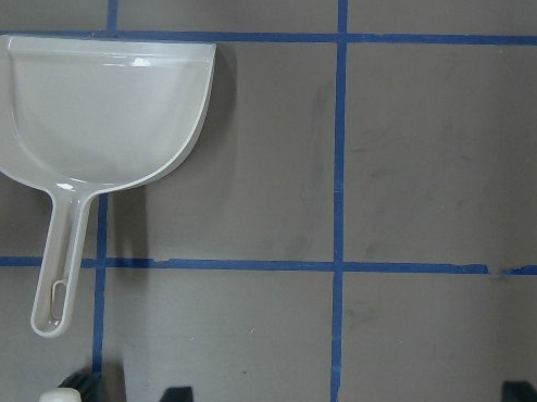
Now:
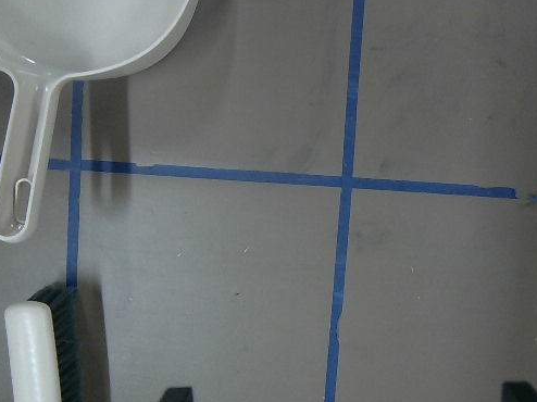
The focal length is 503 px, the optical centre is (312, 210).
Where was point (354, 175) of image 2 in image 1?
[345, 260]
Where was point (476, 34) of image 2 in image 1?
[441, 135]
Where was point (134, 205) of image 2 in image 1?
[152, 296]
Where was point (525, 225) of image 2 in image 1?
[499, 297]
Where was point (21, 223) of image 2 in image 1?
[57, 319]
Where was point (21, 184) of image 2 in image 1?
[57, 285]
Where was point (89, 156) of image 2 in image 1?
[113, 255]
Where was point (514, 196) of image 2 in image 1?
[487, 271]
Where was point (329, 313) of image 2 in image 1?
[329, 386]
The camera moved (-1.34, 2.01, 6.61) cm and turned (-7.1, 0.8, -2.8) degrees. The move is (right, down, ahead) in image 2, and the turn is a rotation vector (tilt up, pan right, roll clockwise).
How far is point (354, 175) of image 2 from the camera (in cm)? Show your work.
Match in image 1: (345, 260)
Lens distortion: small
Corrected for the turn = (345, 260) rotated by (7.1, -0.8, 2.8) degrees = (337, 199)
Parallax in y = 199 − 175 = 24 px
Pixels from centre = 199 − 210 = -11 px
Depth = (focal length × move down − pixels from centre × move ahead) / parallax = (503 × 2.01 − (-11) × 6.61) / 24 = (1011.03 − (-72.71)) / 24 = 1083.74 / 24 = 45.2 cm
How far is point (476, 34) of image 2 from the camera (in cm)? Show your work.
Match in image 1: (441, 135)
Lens distortion: small
Corrected for the turn = (441, 135) rotated by (7.1, -0.8, 2.8) degrees = (442, 77)
Parallax in y = 77 − 34 = 43 px
Pixels from centre = 77 − 210 = -133 px
Depth = (focal length × move down − pixels from centre × move ahead) / parallax = (503 × 2.01 − (-133) × 6.61) / 43 = (1011.03 − (-879.13)) / 43 = 1890.16 / 43 = 44.0 cm
